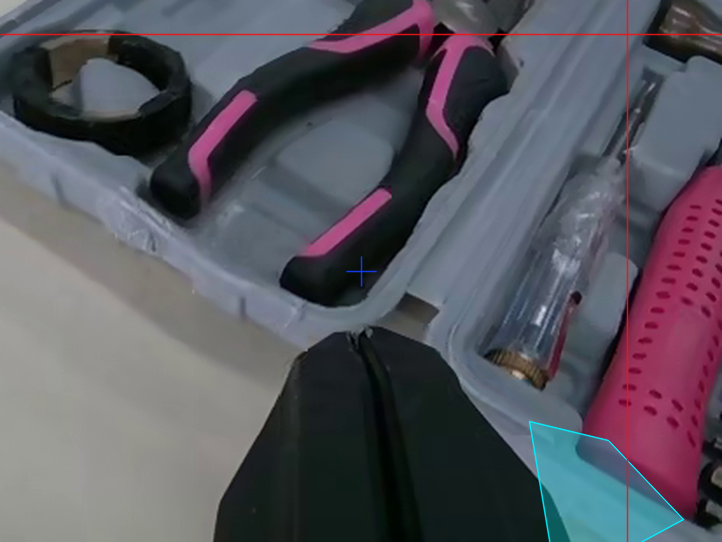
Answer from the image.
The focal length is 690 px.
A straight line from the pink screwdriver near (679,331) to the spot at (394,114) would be 3 in long.
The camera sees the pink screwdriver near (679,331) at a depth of 6 in.
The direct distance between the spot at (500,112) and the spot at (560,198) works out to 1 in.
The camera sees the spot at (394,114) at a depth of 7 in.
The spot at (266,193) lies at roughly 6 in from the camera.
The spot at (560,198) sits 7 in from the camera.
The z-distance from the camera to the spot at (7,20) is 6 in.
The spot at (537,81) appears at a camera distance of 8 in.
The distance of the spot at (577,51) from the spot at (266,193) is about 4 in.
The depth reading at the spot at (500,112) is 7 in.
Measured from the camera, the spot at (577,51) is 8 in away.
